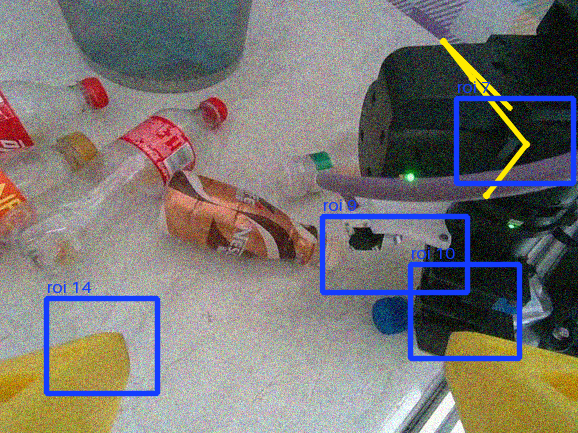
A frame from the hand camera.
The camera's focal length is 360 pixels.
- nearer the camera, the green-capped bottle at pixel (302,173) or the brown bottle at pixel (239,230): The brown bottle.
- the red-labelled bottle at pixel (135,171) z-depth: 30.3 cm.
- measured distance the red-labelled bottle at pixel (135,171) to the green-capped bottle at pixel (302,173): 15.3 cm.
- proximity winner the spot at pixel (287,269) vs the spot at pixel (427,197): The spot at pixel (427,197).
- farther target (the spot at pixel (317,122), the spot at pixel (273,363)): The spot at pixel (317,122).
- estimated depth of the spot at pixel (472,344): 8.1 cm.
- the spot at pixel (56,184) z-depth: 30.0 cm.
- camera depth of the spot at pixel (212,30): 38.2 cm.
